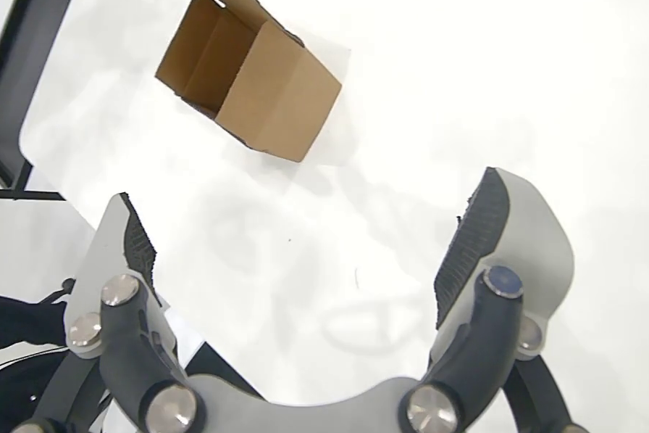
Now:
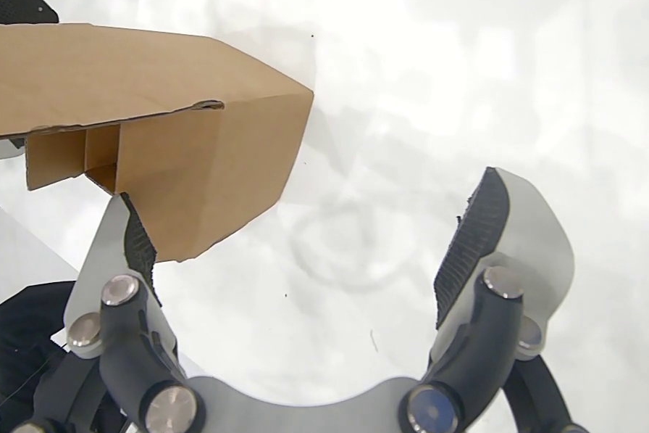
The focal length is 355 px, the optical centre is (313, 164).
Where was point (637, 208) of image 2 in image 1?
[545, 169]
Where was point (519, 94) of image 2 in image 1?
[474, 95]
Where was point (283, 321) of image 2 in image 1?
[279, 267]
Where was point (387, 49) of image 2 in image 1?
[396, 63]
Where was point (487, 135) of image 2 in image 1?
[453, 119]
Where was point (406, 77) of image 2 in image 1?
[406, 81]
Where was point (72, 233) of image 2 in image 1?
[105, 189]
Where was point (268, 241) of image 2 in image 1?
[284, 194]
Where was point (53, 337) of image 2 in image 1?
out of view
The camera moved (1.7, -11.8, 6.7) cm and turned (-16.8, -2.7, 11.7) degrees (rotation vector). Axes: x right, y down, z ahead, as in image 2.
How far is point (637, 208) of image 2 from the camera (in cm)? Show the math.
In image 1: (545, 169)
Lens distortion: too large to triangulate
Depth ≈ 15.2 cm
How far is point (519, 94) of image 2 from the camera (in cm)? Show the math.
In image 1: (474, 95)
Lens distortion: too large to triangulate
Depth ≈ 16.2 cm
